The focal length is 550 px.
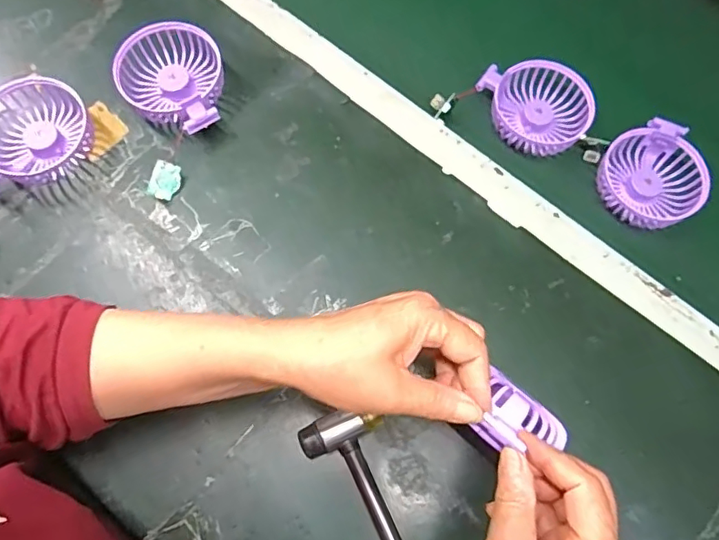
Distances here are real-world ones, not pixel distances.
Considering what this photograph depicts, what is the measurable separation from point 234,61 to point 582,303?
375 millimetres

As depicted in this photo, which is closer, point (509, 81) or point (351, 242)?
point (351, 242)

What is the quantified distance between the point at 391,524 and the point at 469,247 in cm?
22.2

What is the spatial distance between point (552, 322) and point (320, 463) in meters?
0.21

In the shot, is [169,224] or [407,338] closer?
[407,338]

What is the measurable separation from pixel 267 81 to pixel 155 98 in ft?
0.33

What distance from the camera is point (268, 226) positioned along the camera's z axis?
1.527 ft

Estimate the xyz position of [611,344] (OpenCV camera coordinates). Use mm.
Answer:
(201, 59, 438)

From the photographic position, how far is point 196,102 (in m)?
0.46

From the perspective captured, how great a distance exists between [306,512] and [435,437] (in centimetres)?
10.9

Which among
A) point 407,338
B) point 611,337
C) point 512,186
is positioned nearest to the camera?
point 407,338

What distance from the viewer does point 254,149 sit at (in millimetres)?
484

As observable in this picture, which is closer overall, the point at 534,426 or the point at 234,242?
the point at 534,426

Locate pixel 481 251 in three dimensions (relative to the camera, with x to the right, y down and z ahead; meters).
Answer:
(0.102, -0.016, 0.460)

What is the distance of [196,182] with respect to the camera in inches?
18.67

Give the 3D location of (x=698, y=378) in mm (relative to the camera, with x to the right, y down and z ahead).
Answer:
(265, 85, 431)

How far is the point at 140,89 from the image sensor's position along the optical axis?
49.5cm

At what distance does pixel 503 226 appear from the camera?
0.47 m

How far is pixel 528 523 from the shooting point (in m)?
0.29

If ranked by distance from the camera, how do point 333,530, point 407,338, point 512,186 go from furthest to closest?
point 512,186 > point 333,530 > point 407,338

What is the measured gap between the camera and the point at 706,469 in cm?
40.8

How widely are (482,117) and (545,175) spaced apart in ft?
0.27

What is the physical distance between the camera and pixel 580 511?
11.22 inches
